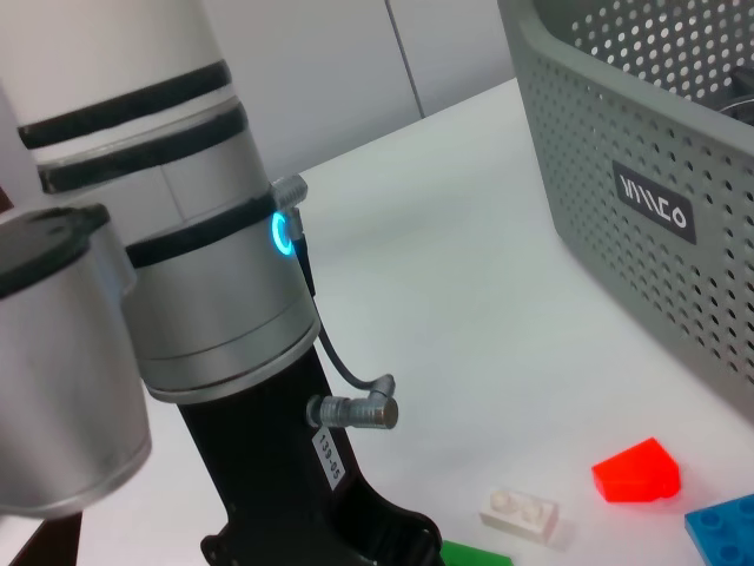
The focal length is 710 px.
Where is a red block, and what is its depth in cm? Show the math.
Pixel: (636, 471)
Edges: (603, 495), (675, 460)
Apparent size = √((675 - 603)² + (495 - 460)²) = 80 px
Physical size ≈ 3.4 cm
Distance = focal length × physical size / apparent size = 710 × 3.4 / 80 = 30.2 cm
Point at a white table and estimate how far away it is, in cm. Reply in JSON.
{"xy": [447, 271], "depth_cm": 48.4}
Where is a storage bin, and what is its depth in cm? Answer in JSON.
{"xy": [659, 201], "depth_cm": 29.4}
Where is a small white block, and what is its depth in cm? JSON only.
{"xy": [521, 511], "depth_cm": 32.0}
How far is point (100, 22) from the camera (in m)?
0.187
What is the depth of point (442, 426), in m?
0.381
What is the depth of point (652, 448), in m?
0.311
